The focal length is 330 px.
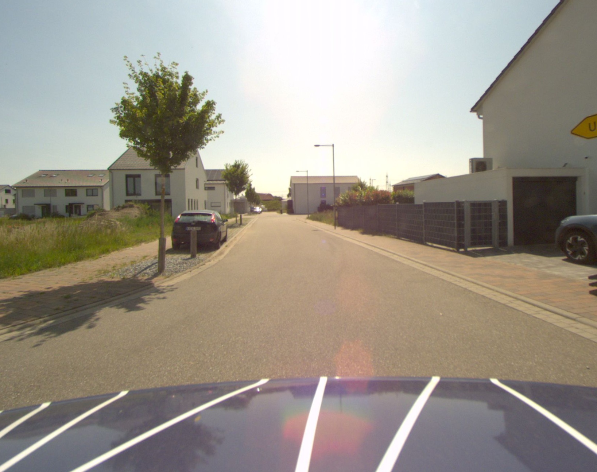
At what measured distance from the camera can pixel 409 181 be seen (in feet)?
247

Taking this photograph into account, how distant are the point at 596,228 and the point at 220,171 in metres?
25.6

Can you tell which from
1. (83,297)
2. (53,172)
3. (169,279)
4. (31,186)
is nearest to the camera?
(83,297)

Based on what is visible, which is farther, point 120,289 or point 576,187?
point 576,187

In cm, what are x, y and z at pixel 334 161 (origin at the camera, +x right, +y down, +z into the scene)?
(297, -600, 2604)

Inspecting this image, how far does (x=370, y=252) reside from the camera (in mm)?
11085

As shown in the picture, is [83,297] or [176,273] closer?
[83,297]

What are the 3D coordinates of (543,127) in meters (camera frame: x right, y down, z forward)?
(8.98, -3.94, 11.16)

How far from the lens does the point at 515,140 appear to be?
41.1ft

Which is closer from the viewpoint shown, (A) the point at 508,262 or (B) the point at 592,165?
(A) the point at 508,262

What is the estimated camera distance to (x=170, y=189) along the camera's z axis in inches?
1509

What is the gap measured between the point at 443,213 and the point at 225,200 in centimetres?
5655

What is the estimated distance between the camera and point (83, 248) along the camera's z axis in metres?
11.6

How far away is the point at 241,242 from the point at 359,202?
698 centimetres

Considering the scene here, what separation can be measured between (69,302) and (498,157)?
1535 cm

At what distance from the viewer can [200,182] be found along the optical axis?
4527cm

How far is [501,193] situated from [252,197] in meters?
57.5

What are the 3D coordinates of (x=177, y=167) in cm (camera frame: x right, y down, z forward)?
(-330, -192, 938)

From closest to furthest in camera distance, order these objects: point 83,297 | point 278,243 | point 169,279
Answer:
point 83,297, point 169,279, point 278,243

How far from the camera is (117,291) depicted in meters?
7.44

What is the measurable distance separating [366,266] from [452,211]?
320 centimetres

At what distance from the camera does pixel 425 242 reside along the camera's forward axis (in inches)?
444

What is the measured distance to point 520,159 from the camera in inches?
489
